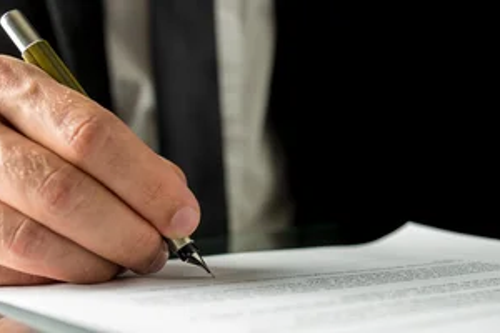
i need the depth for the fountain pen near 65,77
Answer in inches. I'd estimate 20.7in.
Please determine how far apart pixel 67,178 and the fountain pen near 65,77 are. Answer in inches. It comes to 2.6in.
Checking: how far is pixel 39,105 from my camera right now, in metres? Pixel 39,105 sits about 0.485m away.
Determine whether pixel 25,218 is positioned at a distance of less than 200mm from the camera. No
